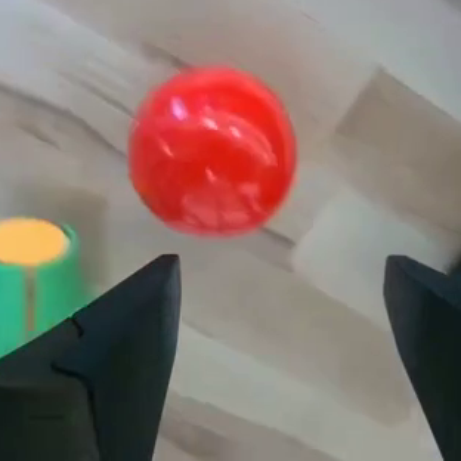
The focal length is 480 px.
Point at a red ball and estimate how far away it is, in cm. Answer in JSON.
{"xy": [210, 151], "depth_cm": 14.0}
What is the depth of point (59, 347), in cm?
6.4
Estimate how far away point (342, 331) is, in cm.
21.0
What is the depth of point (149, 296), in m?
0.082
